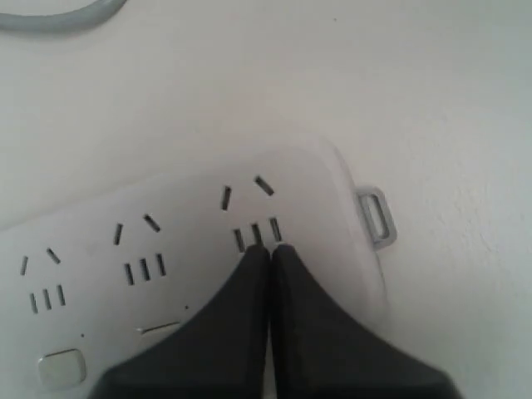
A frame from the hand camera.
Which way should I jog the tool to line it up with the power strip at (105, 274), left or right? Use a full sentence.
In the photo, the power strip at (105, 274) is found to the left of the gripper.
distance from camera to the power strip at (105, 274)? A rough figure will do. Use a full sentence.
From the lens, the power strip at (105, 274) is about 14 centimeters away.
